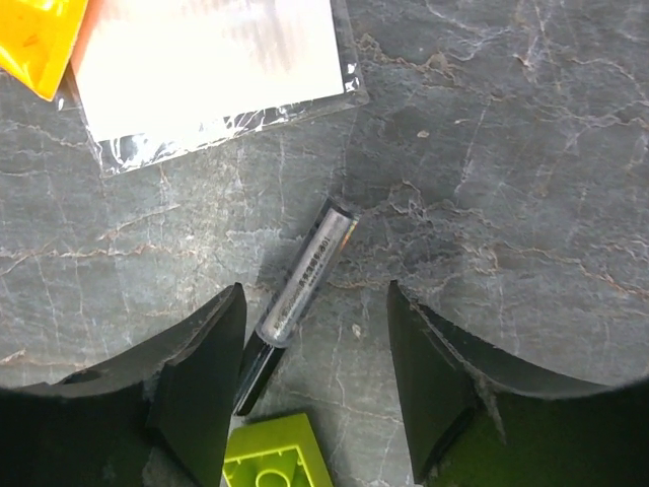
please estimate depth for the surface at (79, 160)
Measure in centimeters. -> I'd estimate 16.0 cm.
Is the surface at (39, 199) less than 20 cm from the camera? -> yes
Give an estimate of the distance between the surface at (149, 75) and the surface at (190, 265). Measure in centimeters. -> 6.8 cm
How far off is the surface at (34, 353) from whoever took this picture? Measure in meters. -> Approximately 0.182 m.
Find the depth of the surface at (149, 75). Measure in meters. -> 0.149 m, roughly.
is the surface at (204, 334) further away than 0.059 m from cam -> yes
